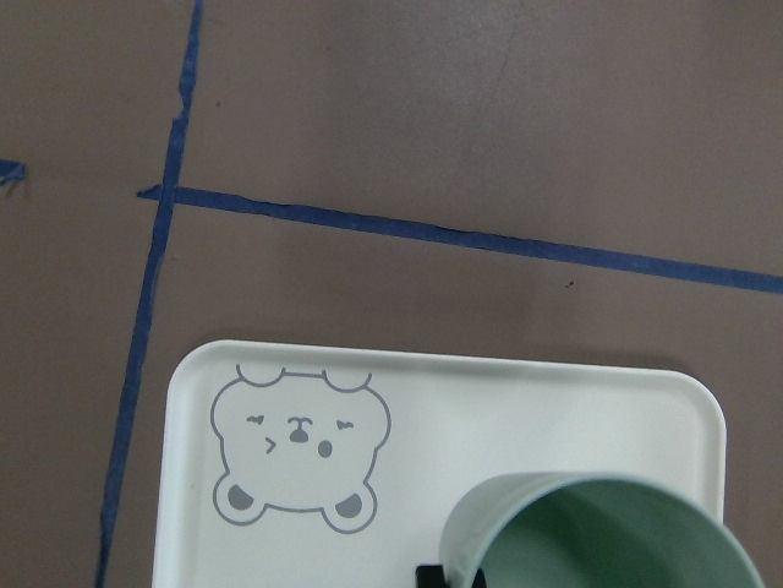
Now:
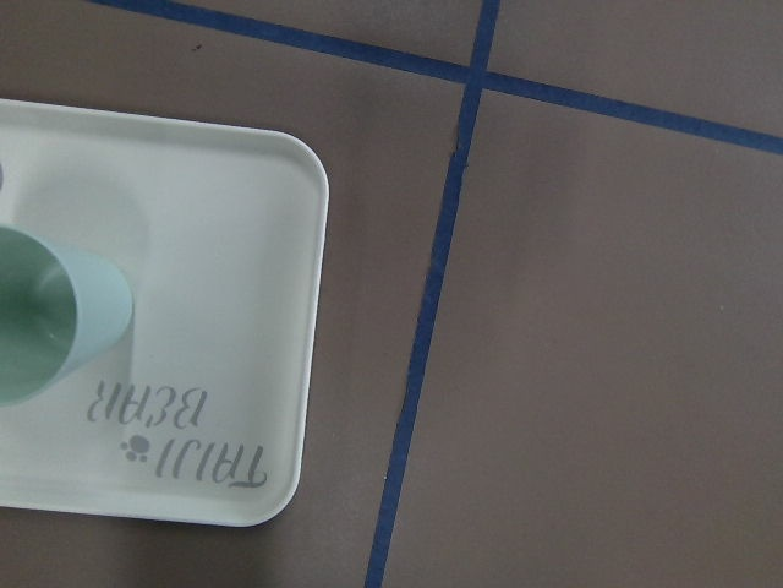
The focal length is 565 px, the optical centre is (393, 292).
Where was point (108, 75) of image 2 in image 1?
[488, 317]
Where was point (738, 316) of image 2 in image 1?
out of view
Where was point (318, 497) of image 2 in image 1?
out of view
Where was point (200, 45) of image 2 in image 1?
[574, 283]
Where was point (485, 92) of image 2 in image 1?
out of view
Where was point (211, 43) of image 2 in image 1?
[585, 280]
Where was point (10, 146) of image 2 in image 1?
[398, 391]
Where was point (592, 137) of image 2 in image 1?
out of view
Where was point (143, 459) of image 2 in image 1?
out of view
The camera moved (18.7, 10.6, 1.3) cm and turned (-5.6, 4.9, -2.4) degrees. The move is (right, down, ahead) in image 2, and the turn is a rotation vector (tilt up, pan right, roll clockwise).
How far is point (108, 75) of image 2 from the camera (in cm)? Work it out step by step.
Match in image 1: (488, 317)
Lens distortion: small
Corrected for the turn = (488, 317) rotated by (5.6, -4.9, 2.4) degrees = (439, 265)
Shift in x = 439 - 108 = 331 px
Pixels from centre = 439 - 393 = 46 px
Depth = (focal length × move right - pixels from centre × move ahead) / shift = (565 × 18.7 - 46 × 1.3) / 331 = (10565.5 - 59.8) / 331 = 10505.7 / 331 = 31.7 cm
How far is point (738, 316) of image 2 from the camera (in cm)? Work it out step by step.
Match in image 1: out of view, so can't triangulate
Depth ≈ 34.9 cm
